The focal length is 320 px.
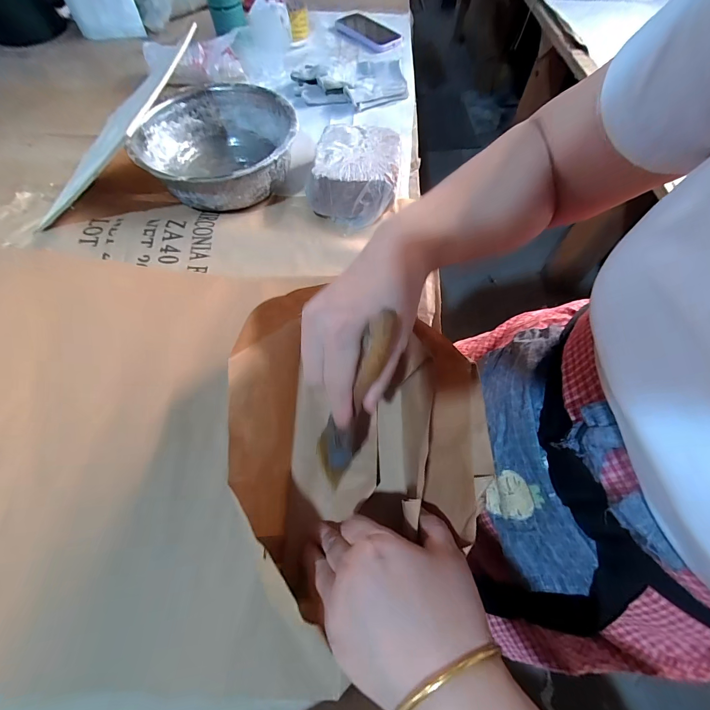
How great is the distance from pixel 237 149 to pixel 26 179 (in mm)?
331

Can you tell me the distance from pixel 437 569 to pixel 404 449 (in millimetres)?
115

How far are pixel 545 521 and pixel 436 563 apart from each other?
0.448 feet

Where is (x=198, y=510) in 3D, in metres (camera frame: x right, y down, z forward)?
(-0.136, 0.136, 0.280)

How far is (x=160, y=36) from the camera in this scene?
722 millimetres

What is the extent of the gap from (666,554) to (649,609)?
12.1 cm

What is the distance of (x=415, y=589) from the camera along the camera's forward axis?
17.4 centimetres

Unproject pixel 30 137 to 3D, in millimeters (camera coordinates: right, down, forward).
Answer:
(-553, -371, 548)

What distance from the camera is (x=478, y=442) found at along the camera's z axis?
268mm

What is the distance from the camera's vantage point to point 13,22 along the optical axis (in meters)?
0.73

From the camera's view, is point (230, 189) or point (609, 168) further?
point (230, 189)

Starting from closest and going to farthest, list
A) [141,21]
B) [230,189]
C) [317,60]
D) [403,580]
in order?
[403,580]
[230,189]
[317,60]
[141,21]

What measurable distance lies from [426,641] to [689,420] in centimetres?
16.1

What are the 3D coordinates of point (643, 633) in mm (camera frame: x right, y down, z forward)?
(239, 230, 266)

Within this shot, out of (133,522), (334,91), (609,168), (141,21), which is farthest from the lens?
(141,21)

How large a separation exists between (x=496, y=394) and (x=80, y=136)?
792 mm

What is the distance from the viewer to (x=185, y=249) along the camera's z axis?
427mm

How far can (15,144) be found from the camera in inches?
21.06

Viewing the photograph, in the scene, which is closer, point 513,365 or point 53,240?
point 513,365

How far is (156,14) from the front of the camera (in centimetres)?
76.8

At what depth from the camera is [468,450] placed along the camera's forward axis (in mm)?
240

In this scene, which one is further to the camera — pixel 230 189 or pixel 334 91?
pixel 334 91

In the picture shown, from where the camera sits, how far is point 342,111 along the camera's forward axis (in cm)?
59.9
